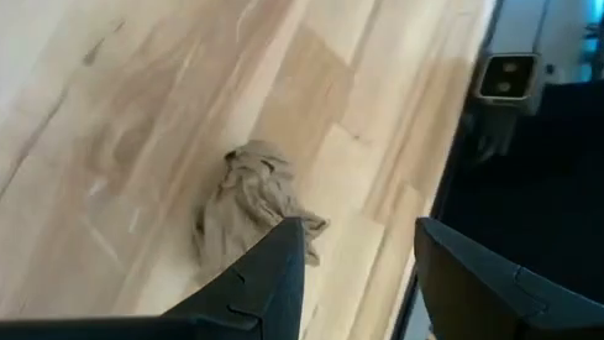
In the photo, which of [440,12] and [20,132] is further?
[440,12]

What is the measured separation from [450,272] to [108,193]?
0.136m

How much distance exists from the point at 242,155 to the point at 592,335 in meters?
0.170

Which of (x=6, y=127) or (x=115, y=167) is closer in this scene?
(x=6, y=127)

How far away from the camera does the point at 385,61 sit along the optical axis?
0.879ft

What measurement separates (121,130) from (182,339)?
0.144 meters

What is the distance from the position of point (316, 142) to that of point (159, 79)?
9.6cm

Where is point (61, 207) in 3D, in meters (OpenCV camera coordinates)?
(-0.088, 0.014, 0.152)

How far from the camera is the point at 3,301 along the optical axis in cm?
14.4

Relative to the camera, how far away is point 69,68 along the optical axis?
0.148 m

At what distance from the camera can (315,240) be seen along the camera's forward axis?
24.5cm

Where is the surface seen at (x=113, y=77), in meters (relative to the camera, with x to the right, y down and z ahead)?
(-0.072, -0.036, 0.158)

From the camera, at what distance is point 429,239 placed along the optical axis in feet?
0.290

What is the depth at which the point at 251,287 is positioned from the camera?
0.218ft

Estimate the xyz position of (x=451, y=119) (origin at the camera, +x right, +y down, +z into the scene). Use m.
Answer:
(0.129, -0.044, 0.336)

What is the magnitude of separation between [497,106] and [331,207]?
0.179 m

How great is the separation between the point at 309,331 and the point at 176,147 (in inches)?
5.71

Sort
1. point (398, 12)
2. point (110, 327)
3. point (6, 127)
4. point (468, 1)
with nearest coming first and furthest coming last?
point (110, 327), point (6, 127), point (398, 12), point (468, 1)

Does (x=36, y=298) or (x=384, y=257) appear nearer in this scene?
(x=36, y=298)

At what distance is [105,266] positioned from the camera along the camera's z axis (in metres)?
0.165

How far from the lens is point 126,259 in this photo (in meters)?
0.170

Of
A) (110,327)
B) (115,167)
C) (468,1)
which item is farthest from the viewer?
(468,1)

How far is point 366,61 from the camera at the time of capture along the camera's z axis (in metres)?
0.254
